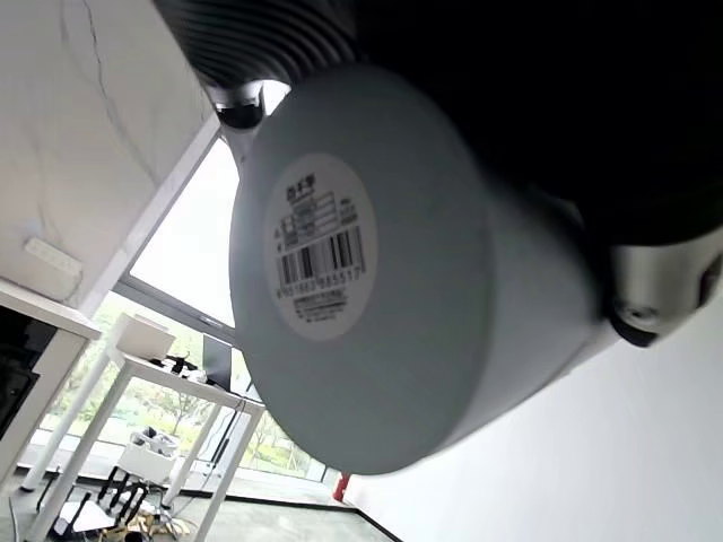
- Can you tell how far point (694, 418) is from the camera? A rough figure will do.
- Around 140 cm
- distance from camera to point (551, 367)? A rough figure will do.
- Around 8 cm
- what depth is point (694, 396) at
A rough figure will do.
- Around 142 cm
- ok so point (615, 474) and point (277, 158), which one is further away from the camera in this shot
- Point (615, 474)
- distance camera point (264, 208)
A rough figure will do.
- Around 8 cm
